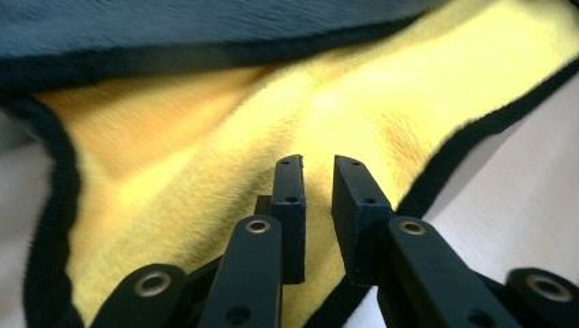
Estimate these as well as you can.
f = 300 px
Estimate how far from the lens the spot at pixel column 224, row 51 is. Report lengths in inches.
6.1 inches
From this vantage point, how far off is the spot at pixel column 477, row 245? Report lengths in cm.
14.1 centimeters
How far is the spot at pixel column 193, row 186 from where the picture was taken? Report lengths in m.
0.110 meters
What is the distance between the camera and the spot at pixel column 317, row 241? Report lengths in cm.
11.5 centimeters
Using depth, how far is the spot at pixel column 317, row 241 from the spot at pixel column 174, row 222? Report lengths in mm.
53 millimeters
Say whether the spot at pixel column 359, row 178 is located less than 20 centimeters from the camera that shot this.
yes
